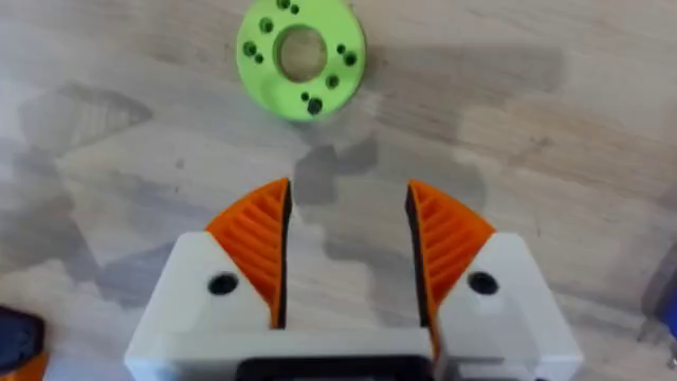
Prompt: Checking: how far is point (74, 148) from my camera right now?
A. 24.6 inches
B. 50.8 inches
C. 5.8 inches
D. 11.9 inches
Response: D.

Prompt: Compare point (26, 102) with point (104, 349): which one is closer to the camera?
A. point (26, 102)
B. point (104, 349)
Response: A.

Prompt: Could you work out the distance between point (633, 48) and point (250, 180)?
A. 24.6 inches
B. 11.7 inches
Response: B.

Prompt: what is distance of point (633, 48) to the camera
A. 5.4 inches
B. 10.9 inches
Response: B.

Prompt: Point (250, 180) — depth?
A. 29.4 inches
B. 18.8 inches
C. 12.0 inches
Response: C.

Prompt: Depth of point (258, 93) from the viewer?
A. 10.7 inches
B. 5.3 inches
Response: A.

Prompt: Point (249, 163) — depth?
A. 11.9 inches
B. 5.6 inches
Response: A.

